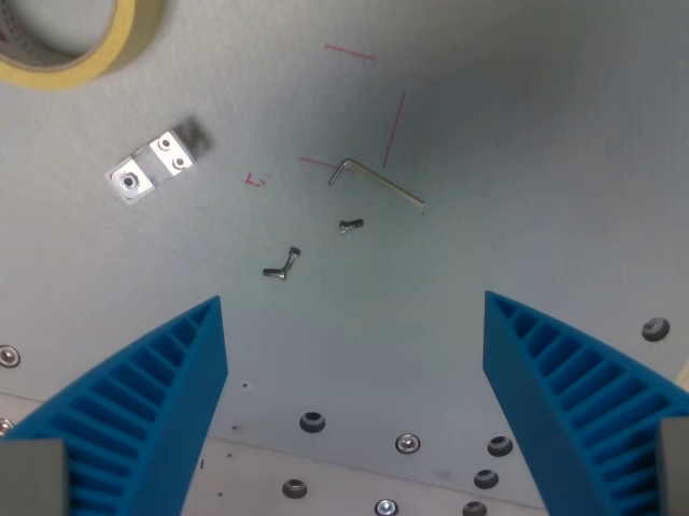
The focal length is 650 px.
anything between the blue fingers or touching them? No, the gripper isn't holding or touching any object.
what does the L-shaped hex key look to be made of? metal
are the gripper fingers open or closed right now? open
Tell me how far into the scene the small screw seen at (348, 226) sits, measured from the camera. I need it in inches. roughly 12.8 inches
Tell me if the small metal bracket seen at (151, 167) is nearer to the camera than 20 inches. yes
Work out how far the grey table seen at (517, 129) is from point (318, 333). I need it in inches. roughly 5.8 inches
